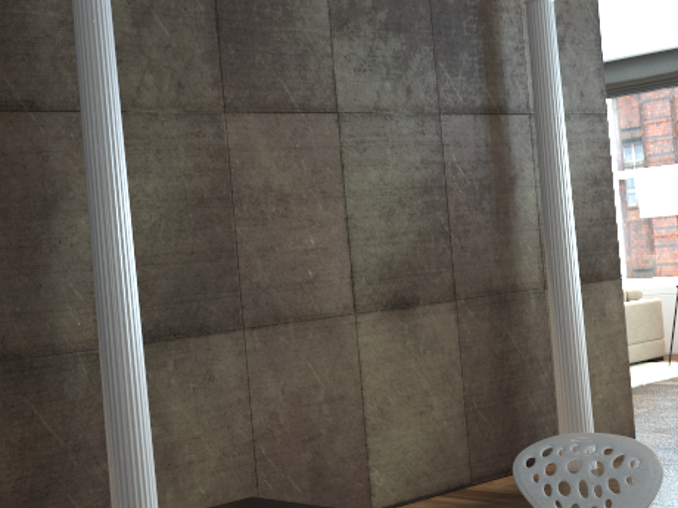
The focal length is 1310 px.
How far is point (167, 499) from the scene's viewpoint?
223 inches

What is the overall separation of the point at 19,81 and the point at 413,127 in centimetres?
232

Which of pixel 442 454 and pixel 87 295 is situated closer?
pixel 87 295

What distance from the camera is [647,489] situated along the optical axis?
3041 mm

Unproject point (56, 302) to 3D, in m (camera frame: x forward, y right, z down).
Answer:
(5.33, -1.16, 0.20)

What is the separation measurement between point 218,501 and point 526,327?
2340 mm

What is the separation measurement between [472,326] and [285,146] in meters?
1.58

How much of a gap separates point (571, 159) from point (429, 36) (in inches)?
52.7

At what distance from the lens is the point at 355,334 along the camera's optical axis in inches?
256

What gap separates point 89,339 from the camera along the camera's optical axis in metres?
5.43

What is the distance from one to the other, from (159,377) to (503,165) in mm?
2609

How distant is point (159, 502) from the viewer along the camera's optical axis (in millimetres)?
5635

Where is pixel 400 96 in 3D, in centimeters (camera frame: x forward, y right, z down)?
(681, 32, -82)

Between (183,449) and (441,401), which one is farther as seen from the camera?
(441,401)

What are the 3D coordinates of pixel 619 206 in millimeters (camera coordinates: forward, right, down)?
(13640, 2900, -489)

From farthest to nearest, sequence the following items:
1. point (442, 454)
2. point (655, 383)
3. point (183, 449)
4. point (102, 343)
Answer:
point (655, 383), point (442, 454), point (183, 449), point (102, 343)

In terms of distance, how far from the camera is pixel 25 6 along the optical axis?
5.31 metres

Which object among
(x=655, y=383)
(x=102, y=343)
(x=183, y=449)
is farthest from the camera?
(x=655, y=383)

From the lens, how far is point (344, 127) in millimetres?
6520

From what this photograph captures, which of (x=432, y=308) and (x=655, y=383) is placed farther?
(x=655, y=383)

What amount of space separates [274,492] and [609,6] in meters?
5.56

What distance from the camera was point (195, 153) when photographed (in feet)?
19.3

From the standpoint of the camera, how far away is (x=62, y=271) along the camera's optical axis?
5359mm
